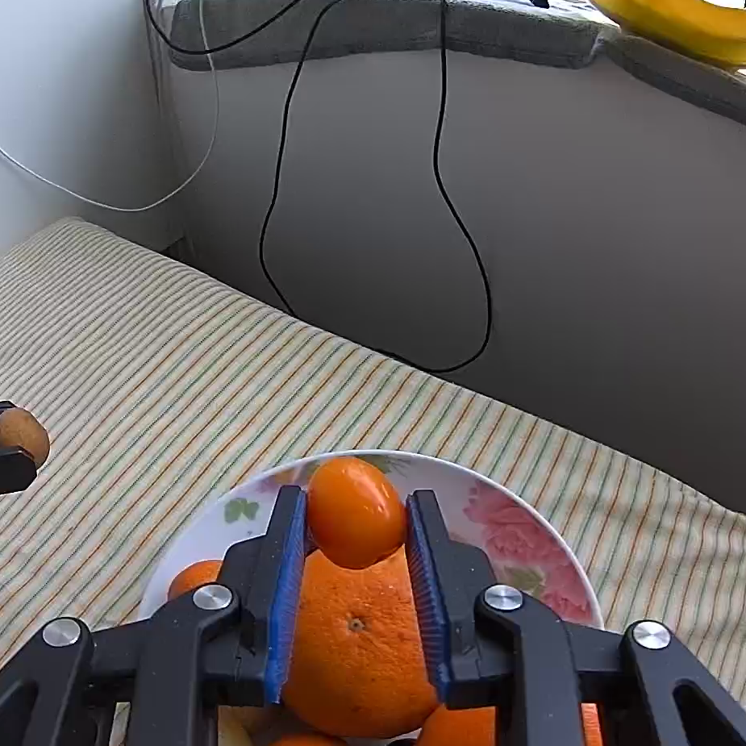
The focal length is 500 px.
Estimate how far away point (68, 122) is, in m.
0.410
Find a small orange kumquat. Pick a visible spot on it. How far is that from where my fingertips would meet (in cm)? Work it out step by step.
Where the fingertips would meet: at (353, 514), depth: about 12.9 cm
Small orange kumquat: at (355, 520), depth: about 10.9 cm
Forward = object depth - fingertip depth = 10.9 - 12.9 = -2.0 cm
Right of the fingertips: about 0.0 cm
Down from the fingertips: about -0.4 cm
Straight-line distance = sqrt(forward^2 + right^2 + down^2) = sqrt((-2.0)^2 + 0.0^2 + (-0.4)^2) = 2.0 cm
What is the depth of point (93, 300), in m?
0.344
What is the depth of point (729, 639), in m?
0.164
